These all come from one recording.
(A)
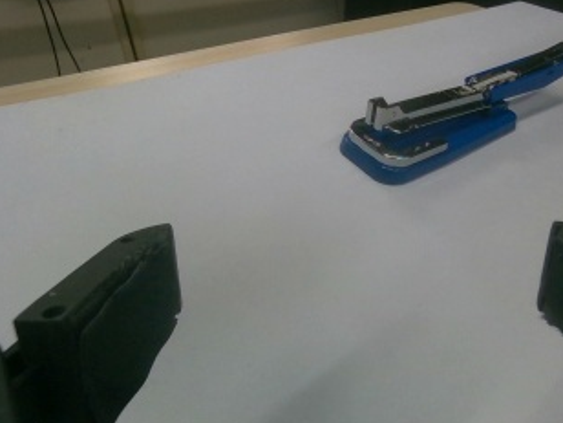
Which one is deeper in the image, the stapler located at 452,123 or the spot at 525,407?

stapler located at 452,123

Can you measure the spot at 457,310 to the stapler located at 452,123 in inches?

5.6

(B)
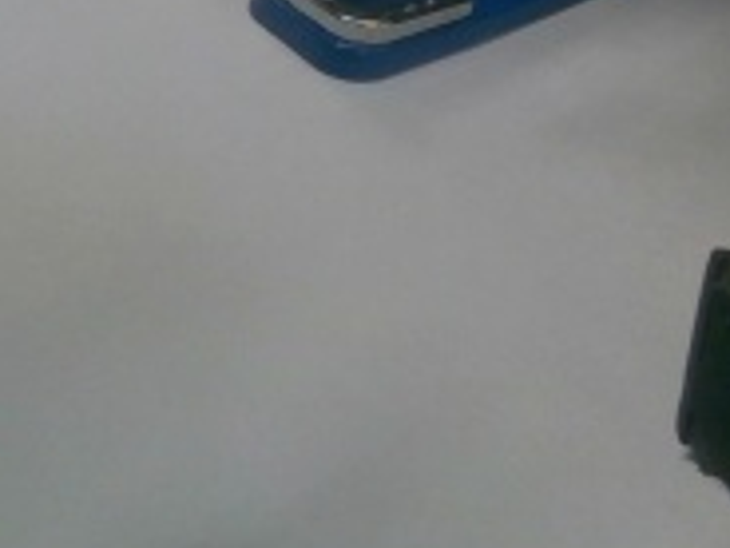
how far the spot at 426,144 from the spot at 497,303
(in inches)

2.2

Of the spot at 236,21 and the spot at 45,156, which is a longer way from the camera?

spot at 236,21

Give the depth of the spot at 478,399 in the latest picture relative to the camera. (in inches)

7.2

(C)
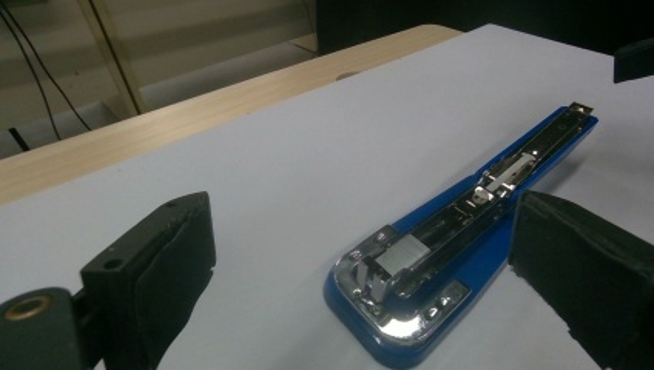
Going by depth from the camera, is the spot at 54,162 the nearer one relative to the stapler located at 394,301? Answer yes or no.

no

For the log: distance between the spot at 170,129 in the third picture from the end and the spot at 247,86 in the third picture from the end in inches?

3.3

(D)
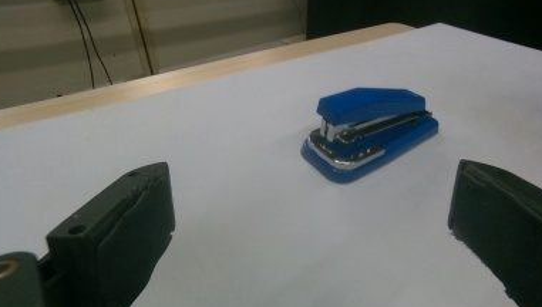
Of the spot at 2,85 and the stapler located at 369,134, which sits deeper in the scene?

spot at 2,85

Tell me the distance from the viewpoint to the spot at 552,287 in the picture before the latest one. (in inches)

3.1

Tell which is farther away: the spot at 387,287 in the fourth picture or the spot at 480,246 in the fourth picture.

spot at 387,287 in the fourth picture

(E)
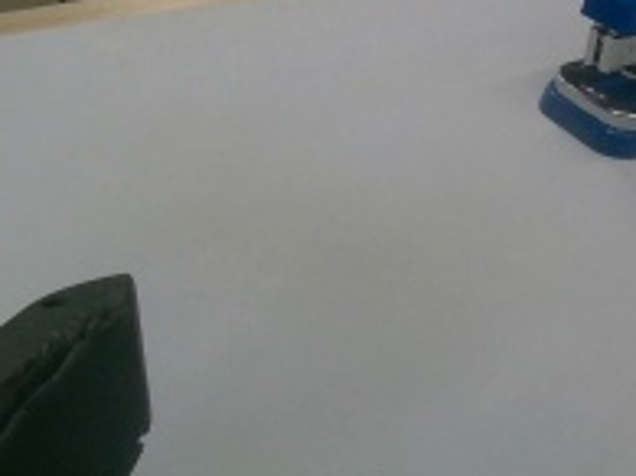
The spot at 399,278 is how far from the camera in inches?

8.8

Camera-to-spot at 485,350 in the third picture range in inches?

5.8

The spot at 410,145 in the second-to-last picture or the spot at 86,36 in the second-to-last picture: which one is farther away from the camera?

spot at 86,36 in the second-to-last picture

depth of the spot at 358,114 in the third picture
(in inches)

11.6

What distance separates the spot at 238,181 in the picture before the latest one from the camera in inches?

9.6

